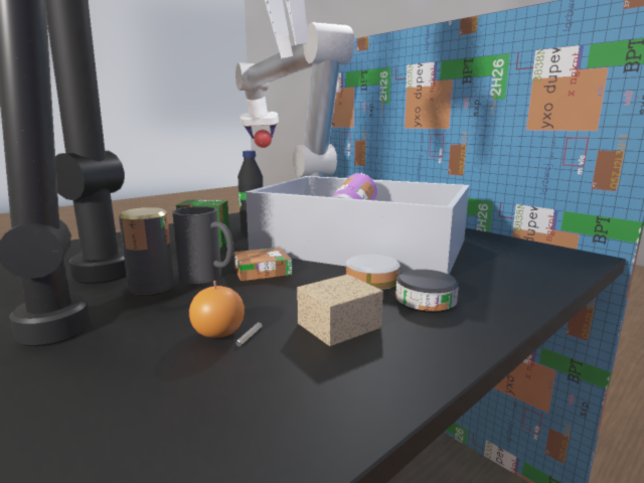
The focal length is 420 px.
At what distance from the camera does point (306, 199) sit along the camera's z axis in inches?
29.61

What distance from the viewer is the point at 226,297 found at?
48.8cm

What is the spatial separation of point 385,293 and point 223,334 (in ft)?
0.844

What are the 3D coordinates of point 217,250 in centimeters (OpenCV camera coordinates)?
(-17.0, 1.4, 68.7)

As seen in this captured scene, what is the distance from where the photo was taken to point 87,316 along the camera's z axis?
523mm

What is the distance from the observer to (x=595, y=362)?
0.883 meters

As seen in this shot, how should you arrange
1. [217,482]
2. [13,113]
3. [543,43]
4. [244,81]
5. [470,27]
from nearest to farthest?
[217,482]
[13,113]
[543,43]
[470,27]
[244,81]

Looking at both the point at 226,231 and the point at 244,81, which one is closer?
the point at 226,231

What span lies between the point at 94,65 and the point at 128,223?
0.808 feet

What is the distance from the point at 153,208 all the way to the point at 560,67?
0.803 metres

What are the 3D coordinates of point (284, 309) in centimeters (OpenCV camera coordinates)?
(-5.2, 9.4, 58.1)

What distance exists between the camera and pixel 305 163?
1.175 meters

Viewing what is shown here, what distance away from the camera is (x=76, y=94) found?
610mm

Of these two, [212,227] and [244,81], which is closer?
[212,227]

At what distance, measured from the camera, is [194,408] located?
0.382m

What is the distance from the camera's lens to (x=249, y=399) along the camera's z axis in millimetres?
392

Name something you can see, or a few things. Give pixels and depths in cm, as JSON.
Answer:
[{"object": "can", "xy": [147, 251], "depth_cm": 60.4}, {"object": "box", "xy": [339, 308], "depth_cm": 47.9}]

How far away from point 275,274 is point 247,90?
1.039 m
